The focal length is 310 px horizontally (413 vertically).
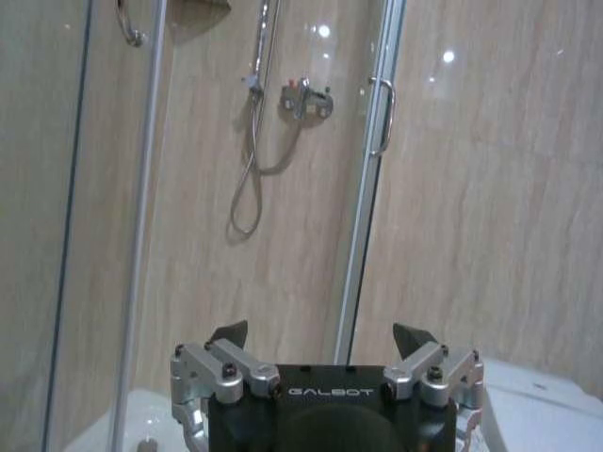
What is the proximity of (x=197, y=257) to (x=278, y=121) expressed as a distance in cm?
54.6

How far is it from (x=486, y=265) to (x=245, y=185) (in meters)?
1.001

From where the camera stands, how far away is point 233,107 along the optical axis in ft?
4.208

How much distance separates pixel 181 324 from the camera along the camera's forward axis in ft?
4.314

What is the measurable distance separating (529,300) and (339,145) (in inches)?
34.59

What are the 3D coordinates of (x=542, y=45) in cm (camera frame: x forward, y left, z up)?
(119.5, -91.5, 52.4)

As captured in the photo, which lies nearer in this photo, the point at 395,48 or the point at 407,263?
the point at 395,48

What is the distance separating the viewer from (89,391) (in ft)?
3.588

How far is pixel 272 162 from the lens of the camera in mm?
1276

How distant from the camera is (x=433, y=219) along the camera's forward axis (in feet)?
4.055

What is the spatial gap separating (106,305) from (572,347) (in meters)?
1.770

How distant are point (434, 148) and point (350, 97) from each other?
14.52 inches

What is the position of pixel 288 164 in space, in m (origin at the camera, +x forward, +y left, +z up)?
(1.272, 0.071, 0.193)

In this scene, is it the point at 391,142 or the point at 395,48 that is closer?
the point at 395,48

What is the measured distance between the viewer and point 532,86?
3.938ft

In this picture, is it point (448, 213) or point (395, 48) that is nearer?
point (395, 48)

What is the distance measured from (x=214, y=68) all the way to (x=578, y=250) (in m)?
1.549

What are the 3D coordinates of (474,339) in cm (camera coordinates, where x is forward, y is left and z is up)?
(120.8, -66.3, -33.4)

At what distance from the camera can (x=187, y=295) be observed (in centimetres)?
130.9

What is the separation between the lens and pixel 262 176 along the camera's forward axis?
127.9 centimetres

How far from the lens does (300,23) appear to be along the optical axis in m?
1.262
